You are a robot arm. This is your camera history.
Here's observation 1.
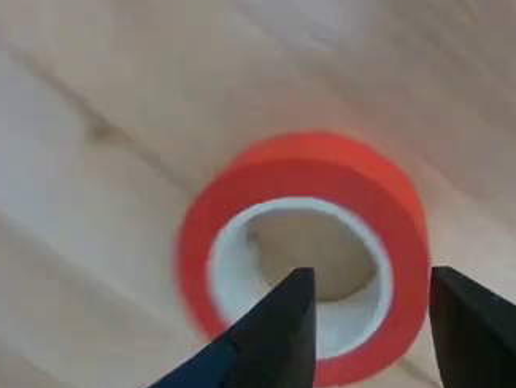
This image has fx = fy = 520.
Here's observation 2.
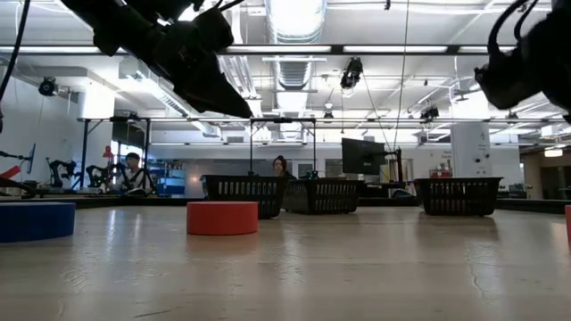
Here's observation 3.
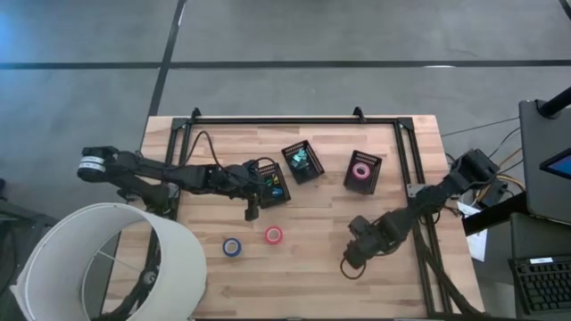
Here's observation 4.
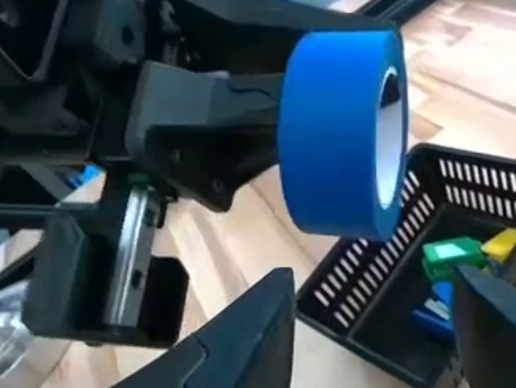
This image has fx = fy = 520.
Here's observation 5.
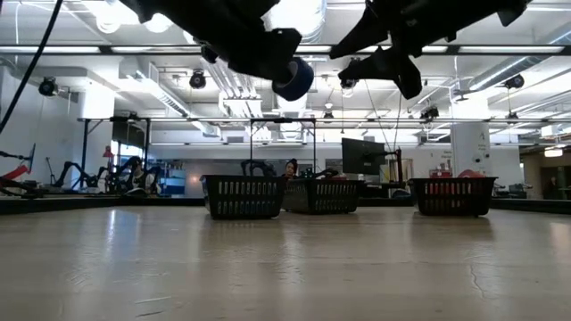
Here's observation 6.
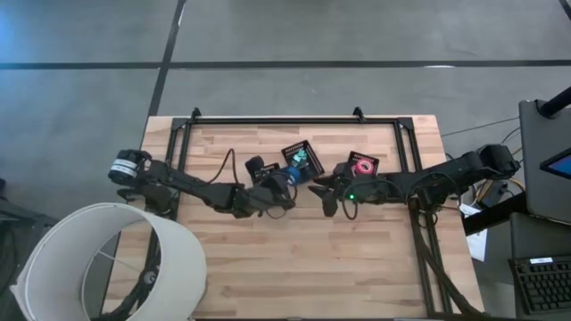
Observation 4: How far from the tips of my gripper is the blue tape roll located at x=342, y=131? 4.4 cm.
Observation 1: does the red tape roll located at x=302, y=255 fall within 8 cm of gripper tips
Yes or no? Yes.
